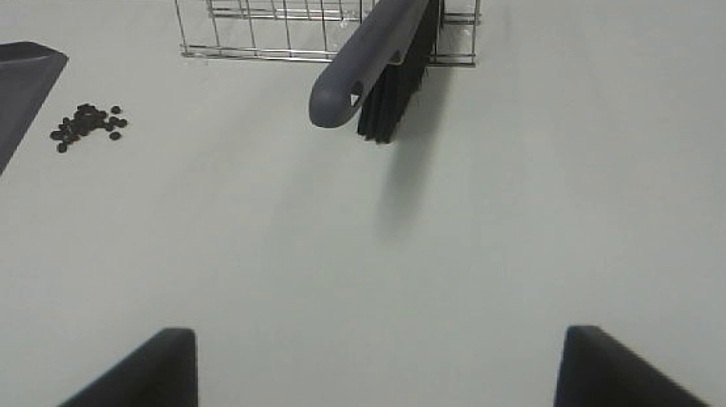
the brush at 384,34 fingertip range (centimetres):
38
